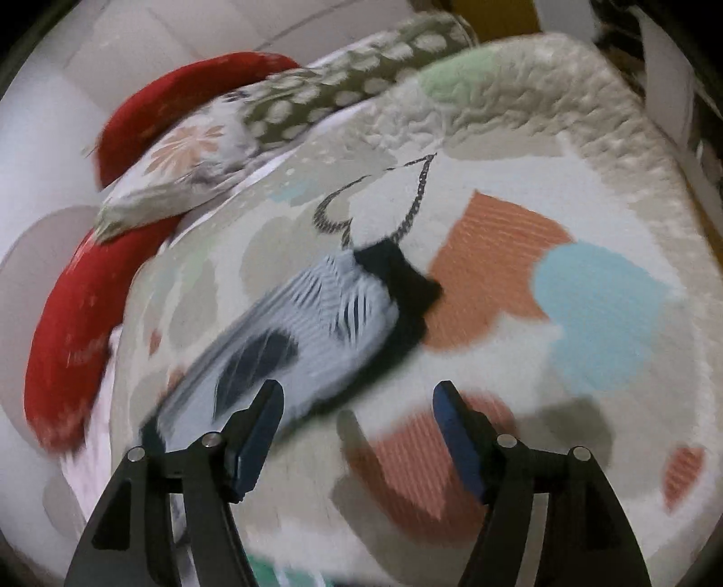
the spot at (x=318, y=118) camera distance (mm): 354
the spot at (x=173, y=350) camera distance (mm): 303
the spot at (x=323, y=443) camera distance (mm): 161
the spot at (x=480, y=407) camera distance (mm): 127
